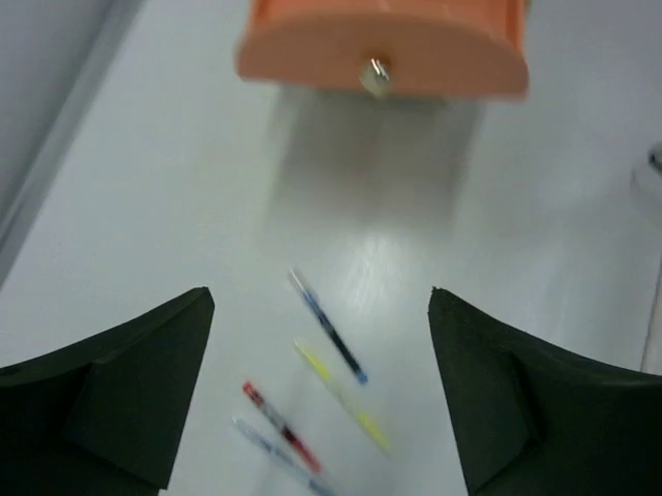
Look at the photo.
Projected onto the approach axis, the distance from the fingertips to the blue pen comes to one hundred twenty-six millimetres.
